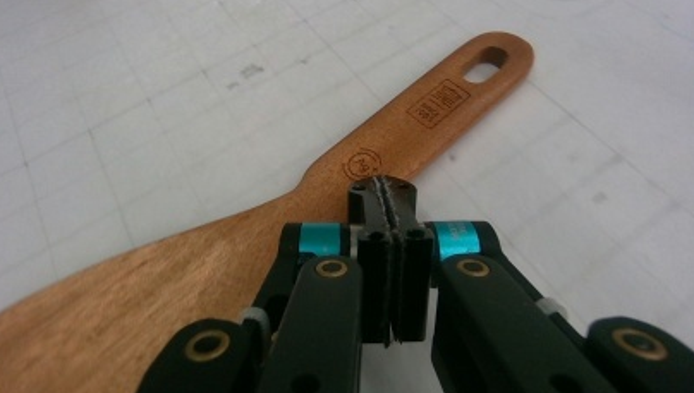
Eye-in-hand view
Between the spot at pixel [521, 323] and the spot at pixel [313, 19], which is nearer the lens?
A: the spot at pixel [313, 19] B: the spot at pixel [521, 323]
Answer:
B
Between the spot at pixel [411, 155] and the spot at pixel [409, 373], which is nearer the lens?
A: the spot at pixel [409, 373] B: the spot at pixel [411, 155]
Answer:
A
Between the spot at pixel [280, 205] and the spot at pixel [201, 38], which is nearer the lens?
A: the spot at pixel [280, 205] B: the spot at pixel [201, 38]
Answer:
A
